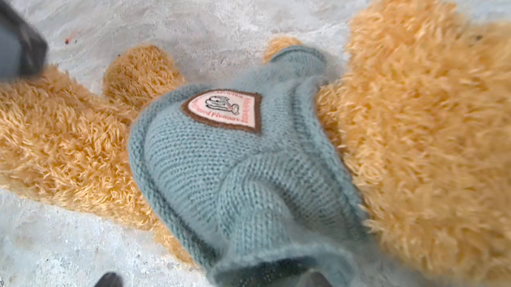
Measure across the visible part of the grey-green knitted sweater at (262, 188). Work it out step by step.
Real size ≈ 7.8 cm
Opposite edges: (165, 225), (340, 159)
Apparent size = sqrt((340 - 165)^2 + (225 - 159)^2) = 187 px
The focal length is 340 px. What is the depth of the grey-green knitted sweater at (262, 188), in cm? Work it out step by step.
Depth = focal length * real size / apparent size = 340 * 7.8 / 187 = 14.2 cm
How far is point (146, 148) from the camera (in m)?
0.157
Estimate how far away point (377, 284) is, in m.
0.195
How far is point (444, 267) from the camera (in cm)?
11.7
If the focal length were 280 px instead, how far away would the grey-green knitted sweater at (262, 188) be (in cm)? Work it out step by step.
Depth = focal length * real size / apparent size = 280 * 7.8 / 187 = 11.7 cm
